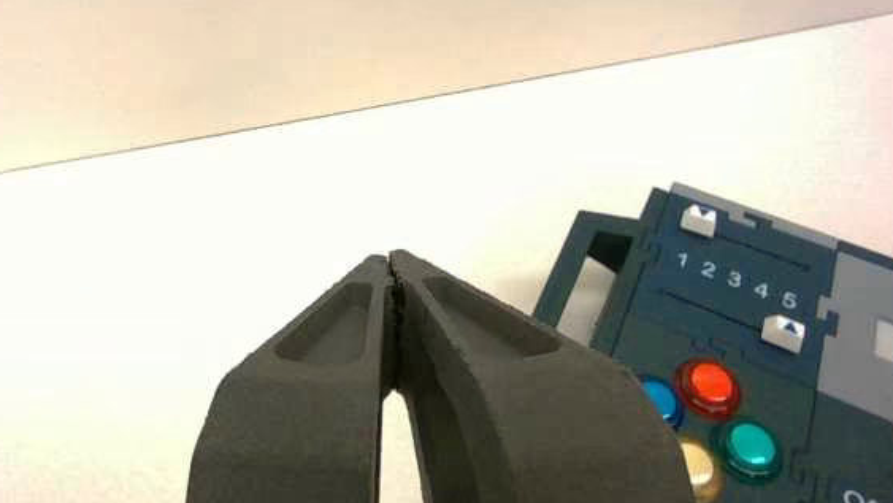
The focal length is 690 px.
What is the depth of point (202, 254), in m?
0.536
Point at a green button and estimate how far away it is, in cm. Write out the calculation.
Position in the image: (749, 446)
Edges: (720, 450), (779, 450)
Span in pixels = 779 − 720 = 59 px
Actual span ≈ 2.7 cm
Distance from the camera = focal length × actual span ÷ span in pixels = 690 × 2.7 ÷ 59 = 31.6 cm
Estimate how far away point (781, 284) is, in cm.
39.7
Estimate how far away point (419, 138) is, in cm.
60.3
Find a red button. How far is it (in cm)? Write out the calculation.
Position in the image: (708, 383)
Edges: (696, 409), (719, 364)
Span in pixels = √((719 − 696)² + (409 − 364)²) = 51 px
Actual span ≈ 2.7 cm
Distance from the camera = focal length × actual span ÷ span in pixels = 690 × 2.7 ÷ 51 = 36.5 cm
